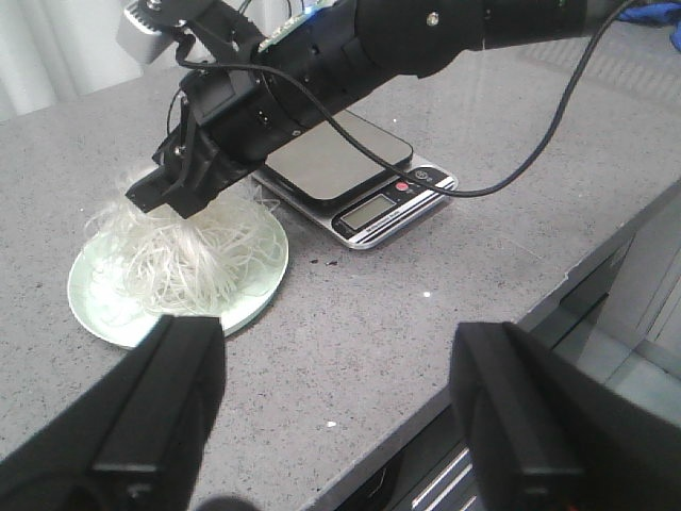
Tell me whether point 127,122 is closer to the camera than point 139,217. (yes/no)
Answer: no
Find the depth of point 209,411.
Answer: 10.0 cm
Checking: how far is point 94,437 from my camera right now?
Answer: 7.4 cm
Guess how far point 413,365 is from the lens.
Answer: 38.6 cm
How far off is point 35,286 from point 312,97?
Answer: 31.5 cm
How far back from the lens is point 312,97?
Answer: 31.3 cm
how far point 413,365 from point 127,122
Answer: 49.5 cm
